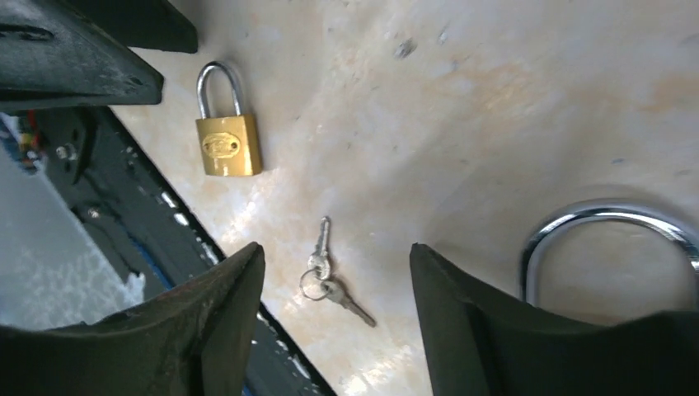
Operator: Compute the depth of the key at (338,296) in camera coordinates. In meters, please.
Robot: about 0.187 m
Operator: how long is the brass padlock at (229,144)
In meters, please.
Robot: about 0.059 m
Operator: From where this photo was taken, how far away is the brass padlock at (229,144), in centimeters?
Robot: about 18.3 cm
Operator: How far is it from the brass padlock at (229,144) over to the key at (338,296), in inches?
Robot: about 3.8 in
